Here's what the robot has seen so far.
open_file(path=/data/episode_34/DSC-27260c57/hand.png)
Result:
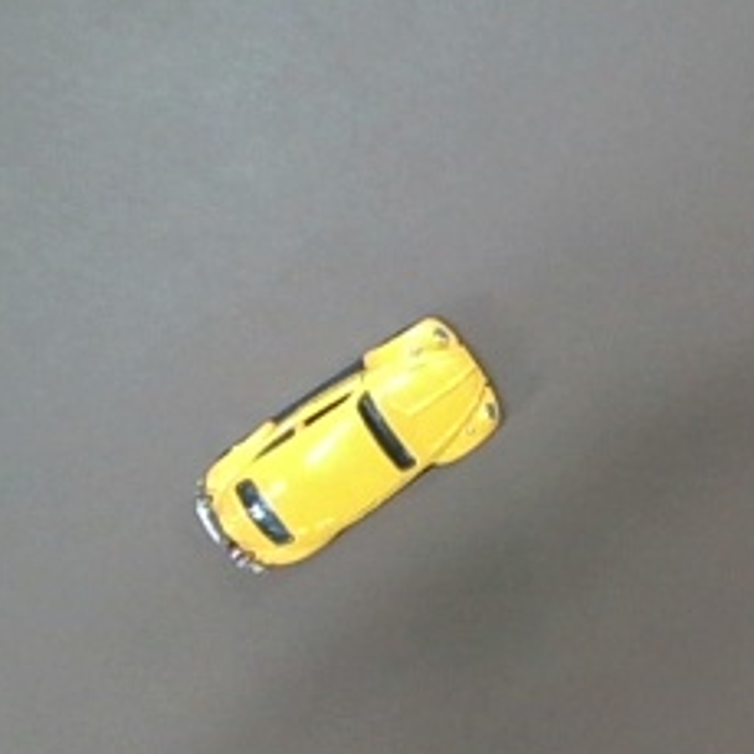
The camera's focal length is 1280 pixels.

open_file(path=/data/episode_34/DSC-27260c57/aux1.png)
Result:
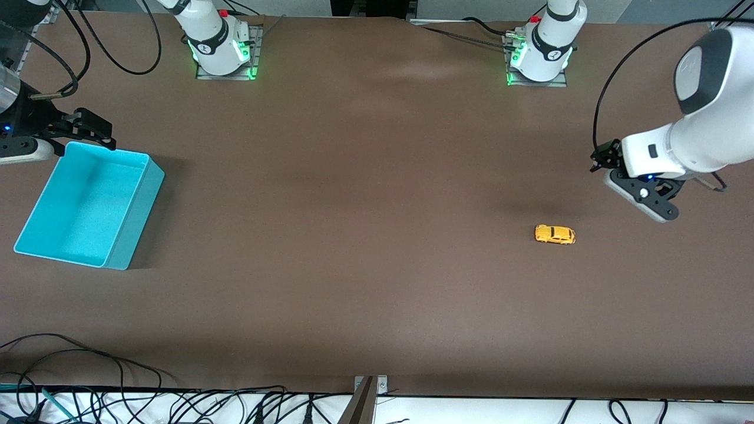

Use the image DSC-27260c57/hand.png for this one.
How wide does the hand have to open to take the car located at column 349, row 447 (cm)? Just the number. 4.4
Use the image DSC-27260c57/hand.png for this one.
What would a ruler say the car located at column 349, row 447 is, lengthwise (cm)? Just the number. 11.3
